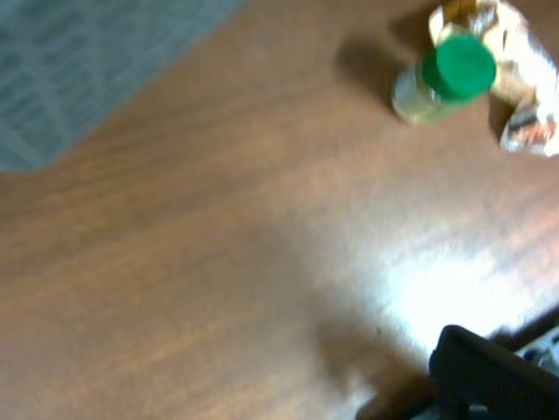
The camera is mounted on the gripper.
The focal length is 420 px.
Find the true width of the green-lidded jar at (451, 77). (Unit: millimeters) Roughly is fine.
58 mm.
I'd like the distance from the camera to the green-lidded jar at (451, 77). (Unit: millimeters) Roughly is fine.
394 mm.
